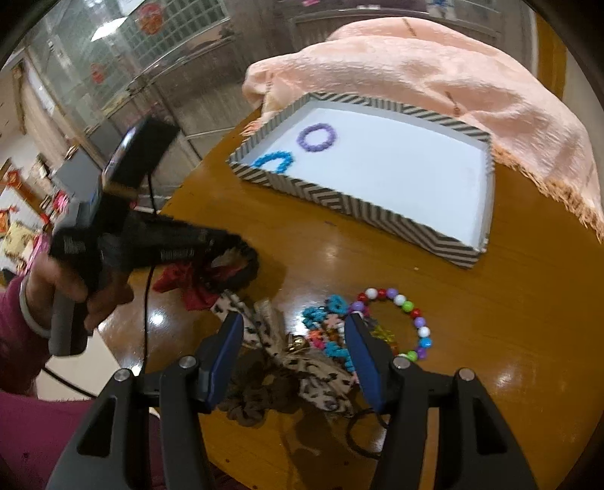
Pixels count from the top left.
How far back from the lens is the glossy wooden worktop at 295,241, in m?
0.244 metres

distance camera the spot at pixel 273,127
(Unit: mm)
337 millimetres

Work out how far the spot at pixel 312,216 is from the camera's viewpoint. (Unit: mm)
255 millimetres

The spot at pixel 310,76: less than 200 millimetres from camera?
no

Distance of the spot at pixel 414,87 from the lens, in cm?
26.6 centimetres

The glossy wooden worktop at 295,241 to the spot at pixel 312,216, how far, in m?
0.037 metres

